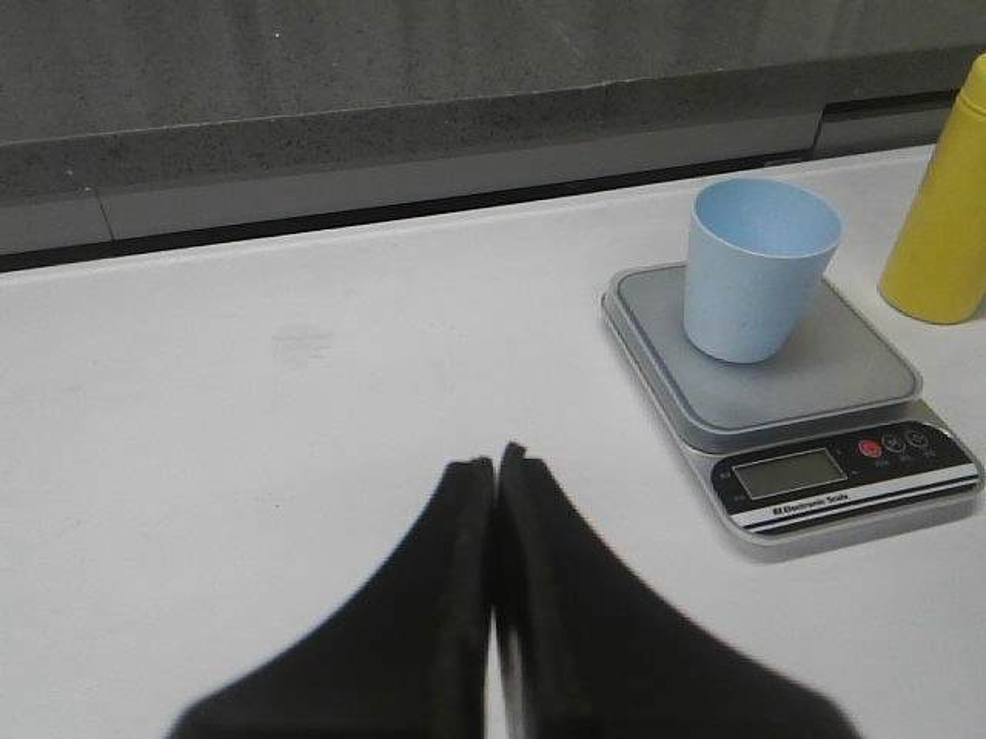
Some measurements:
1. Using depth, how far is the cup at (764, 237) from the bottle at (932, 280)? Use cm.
about 15.2cm
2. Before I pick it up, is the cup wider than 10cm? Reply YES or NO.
NO
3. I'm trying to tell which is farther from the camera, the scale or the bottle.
the bottle
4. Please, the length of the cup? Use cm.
about 10.1cm
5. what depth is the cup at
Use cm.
about 42.9cm
